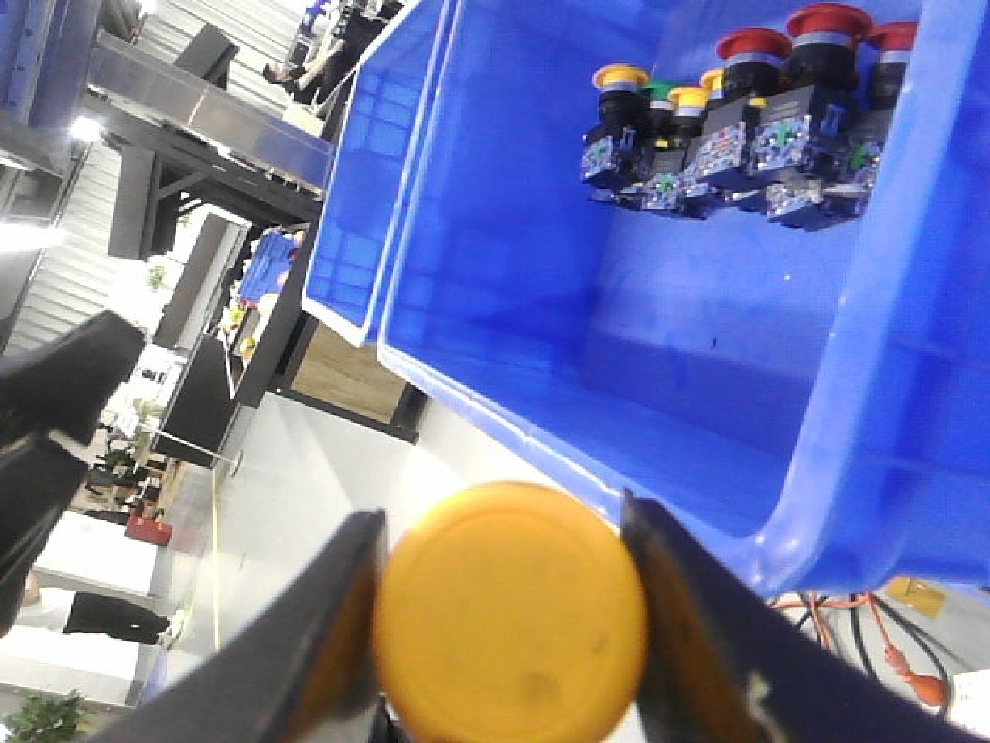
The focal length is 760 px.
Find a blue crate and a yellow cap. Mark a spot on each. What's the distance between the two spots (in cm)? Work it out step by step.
Blue crate: pixel (778, 383), depth: about 40.7 cm
Yellow cap: pixel (613, 73), depth: about 52.2 cm
Difference across the image: about 21.8 cm
Depth difference = 52.2 - 40.7 = 11.5 cm
Straight-line distance = sqrt(difference across the image^2 + depth difference^2) = sqrt(21.8^2 + 11.5^2) = 24.6 cm
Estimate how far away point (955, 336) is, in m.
0.171
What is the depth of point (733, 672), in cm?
7.0
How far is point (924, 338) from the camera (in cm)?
16.8
